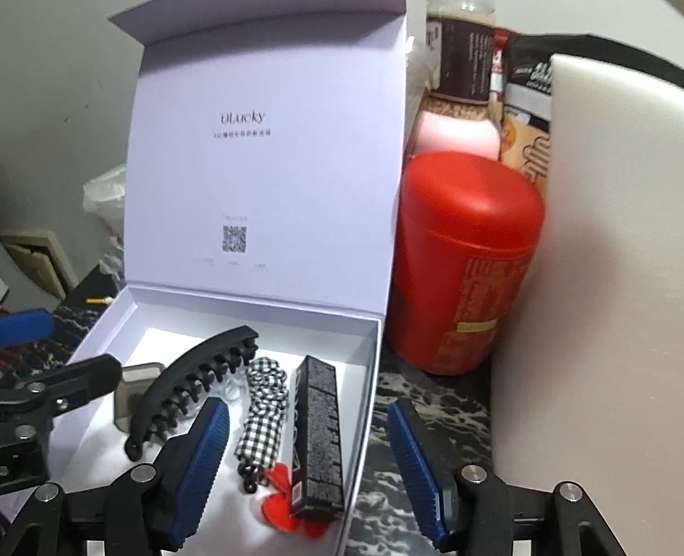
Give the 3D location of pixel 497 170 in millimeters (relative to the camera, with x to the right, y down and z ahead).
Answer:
(107, -74, 213)

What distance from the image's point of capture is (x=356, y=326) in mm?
246

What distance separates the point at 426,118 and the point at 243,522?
32.7cm

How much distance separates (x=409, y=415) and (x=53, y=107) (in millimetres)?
755

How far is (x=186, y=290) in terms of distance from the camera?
26.0 centimetres

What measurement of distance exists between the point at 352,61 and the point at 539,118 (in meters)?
0.152

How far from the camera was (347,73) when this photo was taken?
0.210 meters

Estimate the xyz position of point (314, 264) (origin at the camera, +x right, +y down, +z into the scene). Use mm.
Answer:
(-18, -10, 238)

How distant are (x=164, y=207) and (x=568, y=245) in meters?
0.278

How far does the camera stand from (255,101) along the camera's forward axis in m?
0.222

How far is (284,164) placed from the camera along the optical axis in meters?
0.228

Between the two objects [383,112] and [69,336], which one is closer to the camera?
[383,112]

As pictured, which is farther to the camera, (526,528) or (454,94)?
(454,94)

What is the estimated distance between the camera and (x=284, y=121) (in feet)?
0.729

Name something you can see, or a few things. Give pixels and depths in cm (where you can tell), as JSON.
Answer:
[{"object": "upright lid", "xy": [271, 152], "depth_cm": 22.7}, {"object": "red plastic canister", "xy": [465, 260], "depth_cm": 19.6}, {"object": "black-and-white checked fabric hair tie", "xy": [264, 413]}, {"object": "dark marbled worktop", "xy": [377, 480], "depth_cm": 20.4}, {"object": "slim black printed carton", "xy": [319, 436], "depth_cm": 18.8}]

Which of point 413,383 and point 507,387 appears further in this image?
point 413,383

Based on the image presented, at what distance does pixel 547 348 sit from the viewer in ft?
0.564

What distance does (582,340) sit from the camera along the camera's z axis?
13.6 centimetres
